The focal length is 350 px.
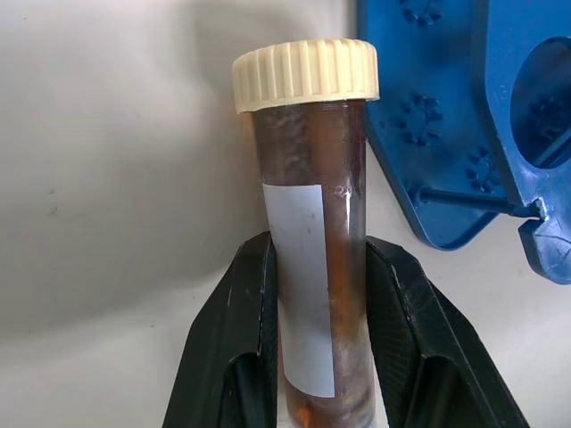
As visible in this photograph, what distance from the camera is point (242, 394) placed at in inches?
2.42

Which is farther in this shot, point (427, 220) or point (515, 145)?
point (427, 220)

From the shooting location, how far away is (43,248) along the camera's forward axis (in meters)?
0.087

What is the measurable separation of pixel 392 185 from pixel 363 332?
5.0 centimetres

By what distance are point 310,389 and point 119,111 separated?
8.7cm

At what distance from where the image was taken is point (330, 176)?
0.252 feet

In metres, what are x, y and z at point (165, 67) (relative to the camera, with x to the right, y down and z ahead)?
(-0.030, -0.037, 0.087)

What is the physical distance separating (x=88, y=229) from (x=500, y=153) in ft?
0.341

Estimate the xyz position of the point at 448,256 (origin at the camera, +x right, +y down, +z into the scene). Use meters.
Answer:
(0.063, 0.016, 0.138)

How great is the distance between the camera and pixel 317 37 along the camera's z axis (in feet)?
0.327

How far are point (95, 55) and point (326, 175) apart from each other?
0.199 feet

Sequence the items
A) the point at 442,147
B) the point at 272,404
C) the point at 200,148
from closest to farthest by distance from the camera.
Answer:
the point at 272,404
the point at 200,148
the point at 442,147

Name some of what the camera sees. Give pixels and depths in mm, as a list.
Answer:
- cream ribbed cap [304,73]: 71 mm
- brown test tube [313,267]: 82 mm

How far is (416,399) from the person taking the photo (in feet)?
0.208

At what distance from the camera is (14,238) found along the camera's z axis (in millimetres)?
84

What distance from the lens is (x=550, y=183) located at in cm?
8.9

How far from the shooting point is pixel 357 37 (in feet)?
0.345

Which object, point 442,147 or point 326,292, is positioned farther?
point 442,147
